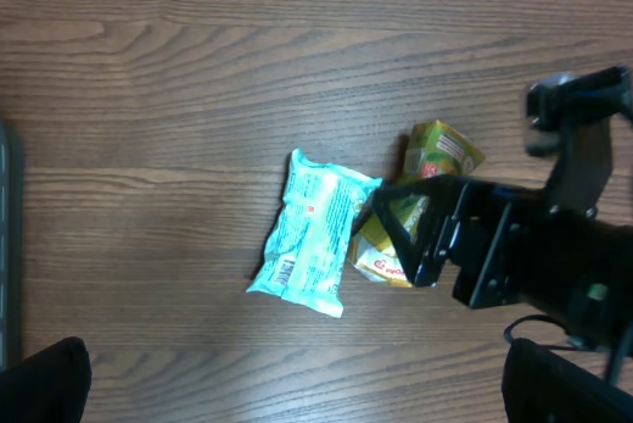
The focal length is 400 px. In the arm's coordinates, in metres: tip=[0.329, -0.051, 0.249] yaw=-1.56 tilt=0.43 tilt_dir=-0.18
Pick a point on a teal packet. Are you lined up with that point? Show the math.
Teal packet: pixel (328, 193)
Where the gripper would land: (263, 251)
Gap right in the picture ≈ 0.052 m
Gap up in the picture ≈ 0.049 m
Picture right, in the arm's axes = (cos(yaw), sin(yaw)) = (cos(-1.56), sin(-1.56)) = (0.011, -1.000)
Picture up, in the arm's axes = (-sin(yaw), cos(yaw)) = (1.000, 0.011)
Move = gap right × picture right + gap up × picture up = 0.052 × (0.011, -1.000) + 0.049 × (1.000, 0.011) = (0.050, -0.051) m
Target = tip + move = (0.329, -0.051) + (0.050, -0.051) = (0.379, -0.102) m
Distance to move = √(0.050² + (-0.051)²) = 0.071 m
Lined up (within 0.02 m)? 0.071 ≥ 0.02, so no
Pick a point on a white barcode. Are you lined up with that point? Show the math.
White barcode: pixel (286, 267)
Where the gripper would land: (263, 251)
Gap right in the picture ≈ 0.019 m
Gap up in the picture ≈ -0.012 m
Picture right, in the arm's axes = (cos(yaw), sin(yaw)) = (cos(-1.56), sin(-1.56)) = (0.011, -1.000)
Picture up, in the arm's axes = (-sin(yaw), cos(yaw)) = (1.000, 0.011)
Move = gap right × picture right + gap up × picture up = 0.019 × (0.011, -1.000) + (-0.012) × (1.000, 0.011) = (-0.012, -0.019) m
Target = tip + move = (0.329, -0.051) + (-0.012, -0.019) = (0.317, -0.070) m
Distance to move = √((-0.012)² + (-0.019)²) = 0.022 m
Lined up (within 0.02 m)? 0.022 ≥ 0.02, so no
